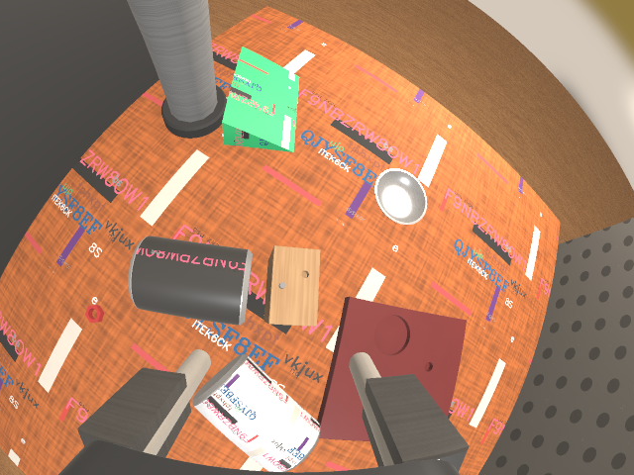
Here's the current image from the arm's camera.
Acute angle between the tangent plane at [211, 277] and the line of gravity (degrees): 88°
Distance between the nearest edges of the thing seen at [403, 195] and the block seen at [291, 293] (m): 0.113 m
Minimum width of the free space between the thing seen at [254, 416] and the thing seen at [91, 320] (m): 0.137 m
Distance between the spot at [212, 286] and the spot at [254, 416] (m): 0.118 m
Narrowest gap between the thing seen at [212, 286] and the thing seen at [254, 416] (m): 0.029 m
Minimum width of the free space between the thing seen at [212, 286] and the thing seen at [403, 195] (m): 0.166 m
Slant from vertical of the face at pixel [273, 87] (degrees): 62°
